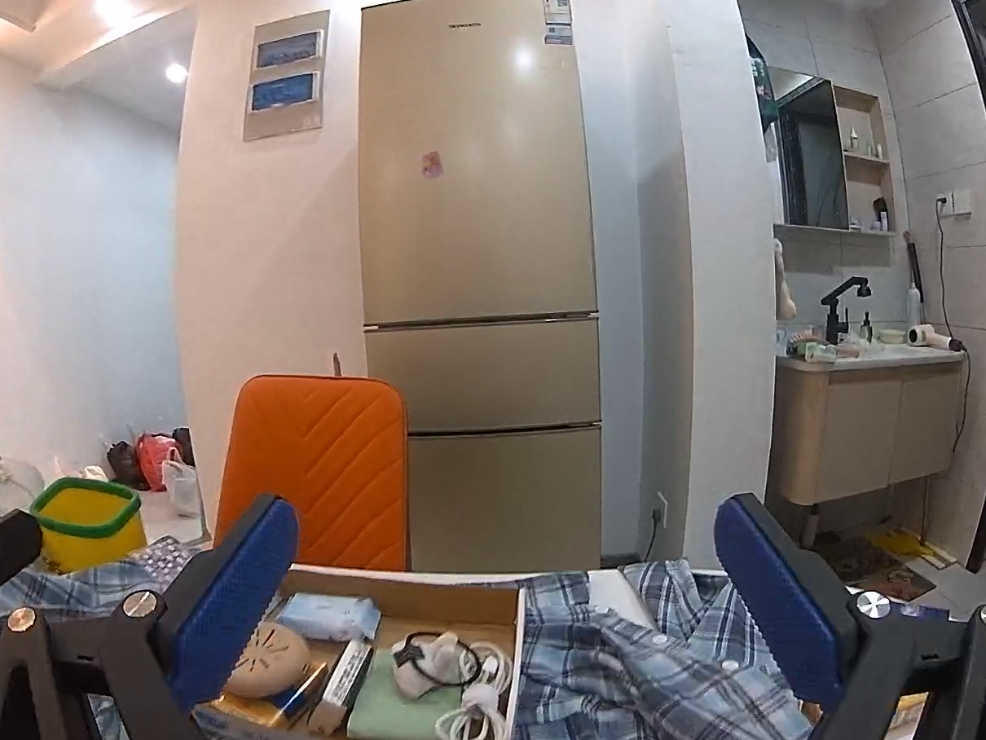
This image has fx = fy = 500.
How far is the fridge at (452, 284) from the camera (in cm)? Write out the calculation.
Physical span ≈ 50.9 cm
Endpoints: (363, 288), (594, 278)
Apparent span = √((594 − 363)² + (288 − 278)²) = 231 px
Distance from the camera = focal length × physical span ÷ apparent span = 500 × 50.9 ÷ 231 = 110.2 cm
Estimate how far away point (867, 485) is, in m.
1.20
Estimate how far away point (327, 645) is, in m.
0.35
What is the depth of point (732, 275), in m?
1.14
